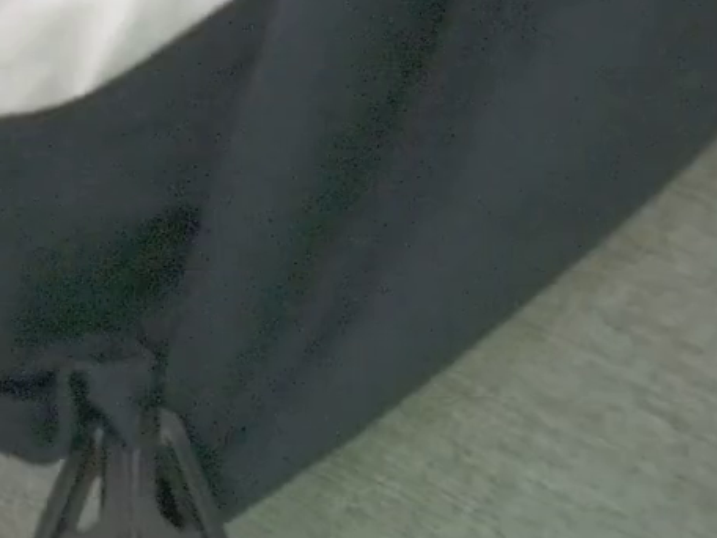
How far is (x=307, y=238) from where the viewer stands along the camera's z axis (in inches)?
4.05

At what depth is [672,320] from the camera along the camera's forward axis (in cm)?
11.2

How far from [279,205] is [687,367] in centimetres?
5.6

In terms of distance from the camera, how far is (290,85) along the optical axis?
9.8cm

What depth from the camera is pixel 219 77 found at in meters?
0.105

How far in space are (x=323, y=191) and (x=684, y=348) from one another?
0.164ft

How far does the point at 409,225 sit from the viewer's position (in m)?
0.105

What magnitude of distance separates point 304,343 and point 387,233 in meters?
0.018

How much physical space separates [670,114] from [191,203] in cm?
5.9

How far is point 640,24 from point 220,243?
0.055 m

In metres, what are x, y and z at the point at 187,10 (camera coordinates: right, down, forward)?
(-0.022, -0.034, 0.103)

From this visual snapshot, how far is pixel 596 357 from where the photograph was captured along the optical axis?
0.113m

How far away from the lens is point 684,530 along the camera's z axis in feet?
0.373

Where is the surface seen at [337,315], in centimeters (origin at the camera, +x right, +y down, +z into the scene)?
(-0.3, 0.6, 10.5)

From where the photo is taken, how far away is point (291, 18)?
98 millimetres

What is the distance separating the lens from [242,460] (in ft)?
0.344

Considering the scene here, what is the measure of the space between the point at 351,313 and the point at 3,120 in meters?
0.054

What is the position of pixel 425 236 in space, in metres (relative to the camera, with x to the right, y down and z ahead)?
(0.008, -0.004, 0.104)
